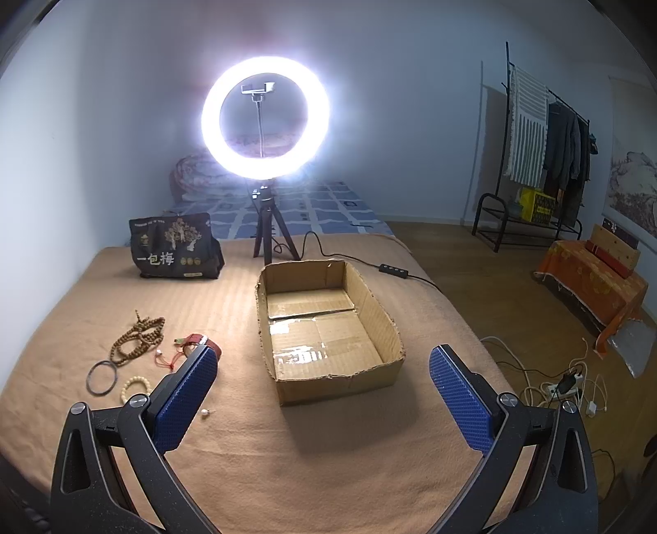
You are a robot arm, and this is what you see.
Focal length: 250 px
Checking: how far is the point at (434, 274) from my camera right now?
Around 123.5 centimetres.
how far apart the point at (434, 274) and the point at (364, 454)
Around 115.5 centimetres.
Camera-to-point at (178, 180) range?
Around 108.7 centimetres.
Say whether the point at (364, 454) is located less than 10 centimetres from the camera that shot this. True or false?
False.
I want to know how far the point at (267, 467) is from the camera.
Around 21.1 centimetres.
